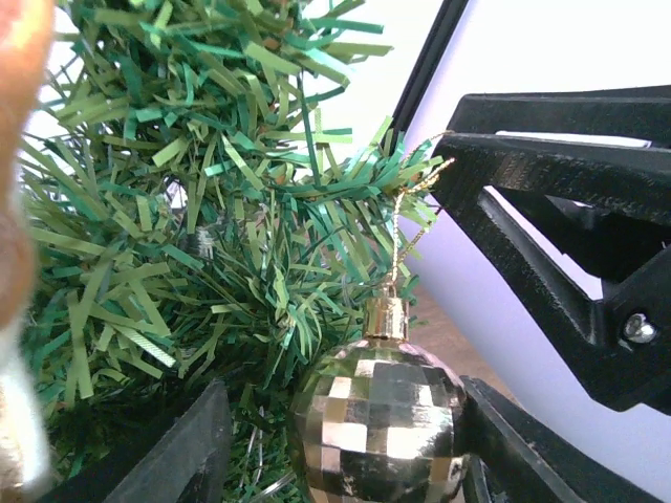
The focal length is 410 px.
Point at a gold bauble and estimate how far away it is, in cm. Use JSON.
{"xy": [375, 429], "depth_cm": 7.6}
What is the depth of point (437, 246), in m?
0.793
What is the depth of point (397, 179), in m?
0.102
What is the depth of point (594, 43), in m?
0.544
